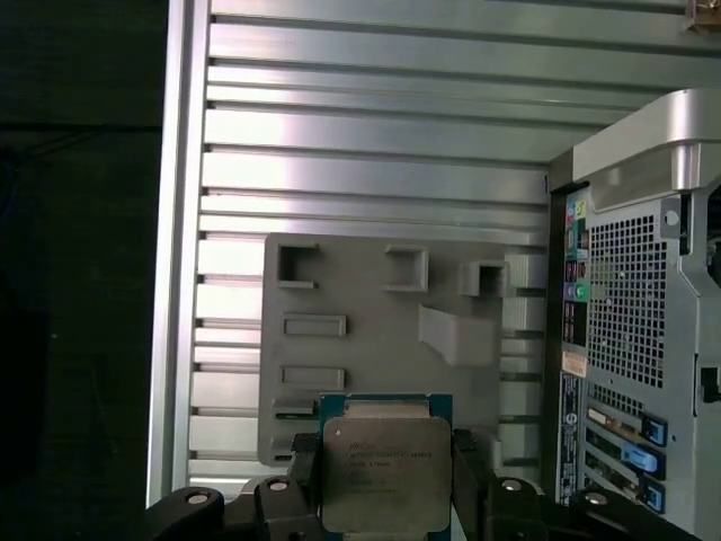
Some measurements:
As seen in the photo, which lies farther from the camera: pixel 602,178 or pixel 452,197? That would be pixel 452,197.
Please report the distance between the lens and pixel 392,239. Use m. I'd say 0.407 m.
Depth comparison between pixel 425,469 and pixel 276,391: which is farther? Pixel 276,391 is deeper.
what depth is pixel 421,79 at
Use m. The depth is 0.416 m.
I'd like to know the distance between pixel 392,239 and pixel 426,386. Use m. Just about 0.137 m.
